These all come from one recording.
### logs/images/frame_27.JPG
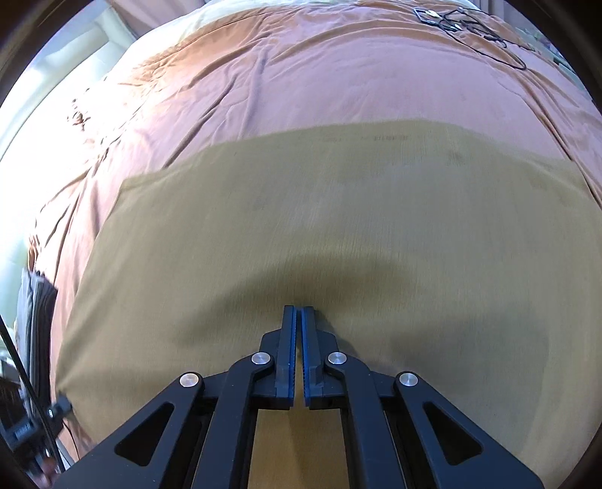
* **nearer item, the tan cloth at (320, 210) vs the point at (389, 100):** the tan cloth at (320, 210)
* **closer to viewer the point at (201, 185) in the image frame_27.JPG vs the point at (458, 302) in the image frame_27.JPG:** the point at (458, 302) in the image frame_27.JPG
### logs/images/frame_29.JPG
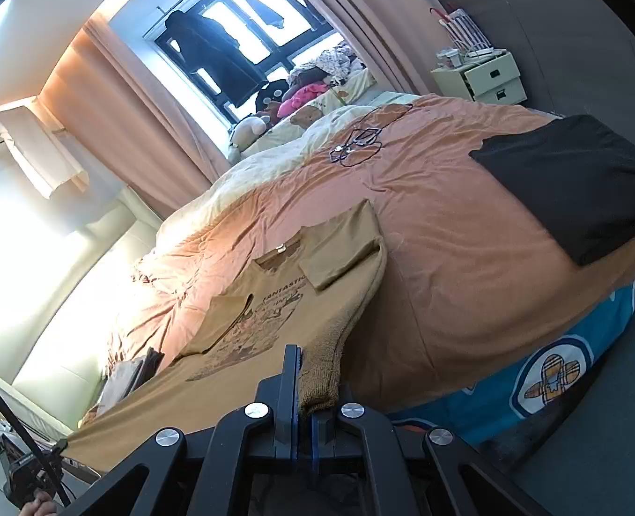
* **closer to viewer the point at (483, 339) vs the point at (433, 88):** the point at (483, 339)
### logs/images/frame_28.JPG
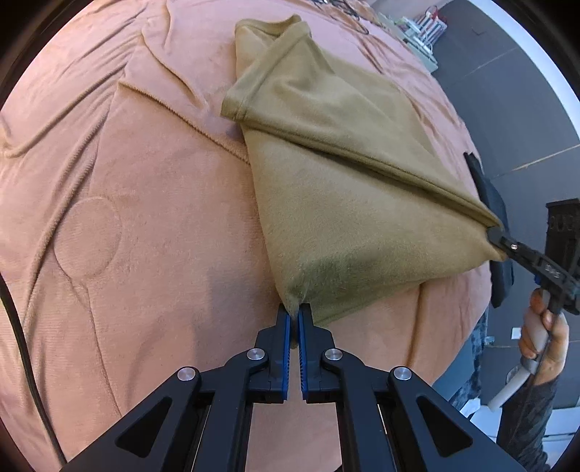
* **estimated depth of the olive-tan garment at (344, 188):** 14 cm
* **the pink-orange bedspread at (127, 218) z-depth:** 11 cm
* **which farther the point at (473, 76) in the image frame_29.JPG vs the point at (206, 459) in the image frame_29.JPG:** the point at (473, 76) in the image frame_29.JPG
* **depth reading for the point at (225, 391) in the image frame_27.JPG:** 6 cm
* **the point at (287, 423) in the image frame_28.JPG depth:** 12 cm
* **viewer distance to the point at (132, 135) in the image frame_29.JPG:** 159 cm
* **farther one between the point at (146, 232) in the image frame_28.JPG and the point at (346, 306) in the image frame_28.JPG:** the point at (346, 306) in the image frame_28.JPG
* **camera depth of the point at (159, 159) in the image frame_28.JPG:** 12 cm
